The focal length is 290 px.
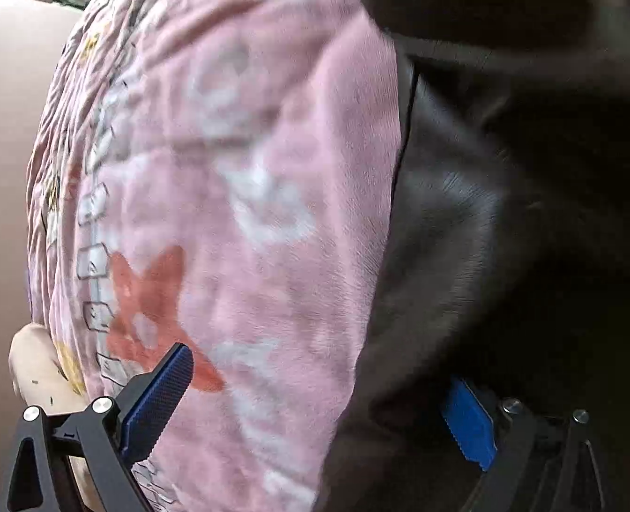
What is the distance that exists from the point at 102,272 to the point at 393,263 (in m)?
0.242

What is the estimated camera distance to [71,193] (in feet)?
0.770

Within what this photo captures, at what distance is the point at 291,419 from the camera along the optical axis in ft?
0.434

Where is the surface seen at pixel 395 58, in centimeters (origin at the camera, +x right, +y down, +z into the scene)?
(4.2, -9.9, 11.6)

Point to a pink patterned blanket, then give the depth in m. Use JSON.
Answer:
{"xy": [217, 198], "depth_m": 0.159}

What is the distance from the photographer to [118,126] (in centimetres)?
19.5

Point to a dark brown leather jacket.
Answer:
[511,245]

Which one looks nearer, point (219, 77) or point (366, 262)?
point (366, 262)

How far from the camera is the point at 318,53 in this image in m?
0.136

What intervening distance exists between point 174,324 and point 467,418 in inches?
6.80

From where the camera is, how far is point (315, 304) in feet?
0.448

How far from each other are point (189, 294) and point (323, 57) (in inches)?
6.41

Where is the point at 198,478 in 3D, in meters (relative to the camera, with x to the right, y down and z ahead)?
(-0.092, 0.180, 0.166)

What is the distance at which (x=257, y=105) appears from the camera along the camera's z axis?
0.500 ft

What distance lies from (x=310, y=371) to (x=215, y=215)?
10.1cm

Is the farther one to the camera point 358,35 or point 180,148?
point 180,148

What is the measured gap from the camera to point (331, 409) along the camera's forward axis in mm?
125

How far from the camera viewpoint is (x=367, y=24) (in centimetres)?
12.1
